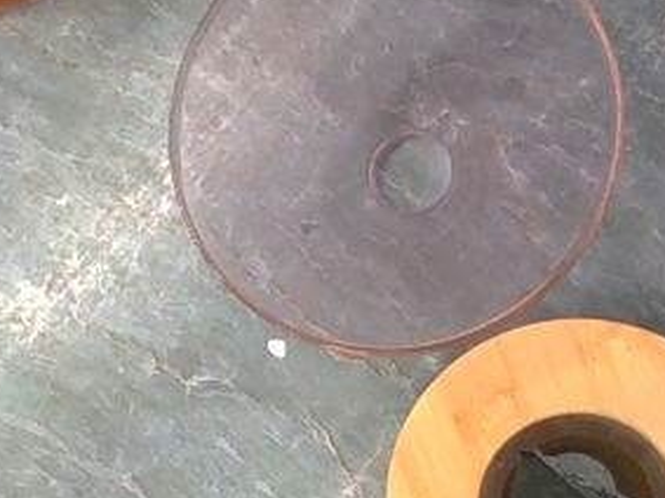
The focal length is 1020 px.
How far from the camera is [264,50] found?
1.209 ft

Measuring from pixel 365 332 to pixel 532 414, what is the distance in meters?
0.066

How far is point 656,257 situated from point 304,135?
0.126 m

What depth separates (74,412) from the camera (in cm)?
37.5

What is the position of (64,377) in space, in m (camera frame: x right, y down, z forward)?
(-0.102, 0.049, 0.375)

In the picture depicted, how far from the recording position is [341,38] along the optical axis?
1.196 feet

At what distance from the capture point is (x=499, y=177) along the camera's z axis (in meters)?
0.354

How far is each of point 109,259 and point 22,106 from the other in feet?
0.221

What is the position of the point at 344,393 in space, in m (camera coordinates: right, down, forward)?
(0.004, 0.052, 0.360)

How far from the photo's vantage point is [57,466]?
37.5cm

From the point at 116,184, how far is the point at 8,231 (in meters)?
0.047

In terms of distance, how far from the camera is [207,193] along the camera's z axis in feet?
1.216

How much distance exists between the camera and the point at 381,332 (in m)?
0.357

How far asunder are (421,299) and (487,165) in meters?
0.050

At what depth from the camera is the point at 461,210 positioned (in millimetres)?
355

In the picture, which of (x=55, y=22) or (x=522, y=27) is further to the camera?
(x=55, y=22)

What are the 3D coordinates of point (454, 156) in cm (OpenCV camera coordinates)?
(4.1, -3.1, 35.6)

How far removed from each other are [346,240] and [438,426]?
74mm

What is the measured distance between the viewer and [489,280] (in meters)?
0.353
